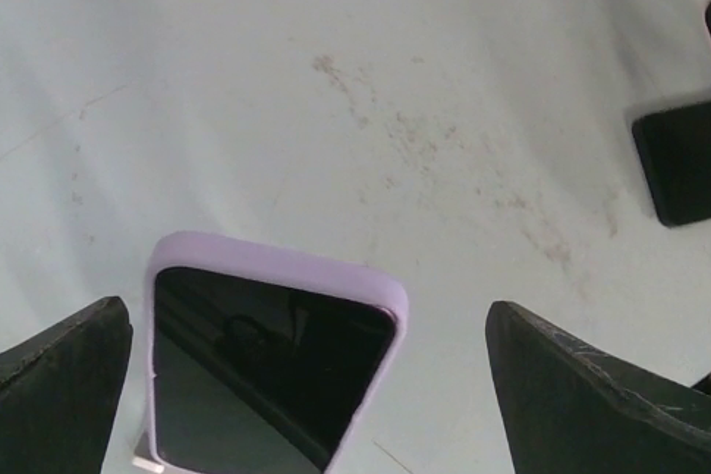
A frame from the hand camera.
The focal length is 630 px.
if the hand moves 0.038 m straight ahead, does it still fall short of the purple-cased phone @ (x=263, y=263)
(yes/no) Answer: No.
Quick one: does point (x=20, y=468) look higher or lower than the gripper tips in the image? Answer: Lower.
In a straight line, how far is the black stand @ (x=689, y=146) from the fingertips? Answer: 326 mm.
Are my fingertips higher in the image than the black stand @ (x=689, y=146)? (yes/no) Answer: No.
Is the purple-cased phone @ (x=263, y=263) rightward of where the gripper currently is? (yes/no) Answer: No.
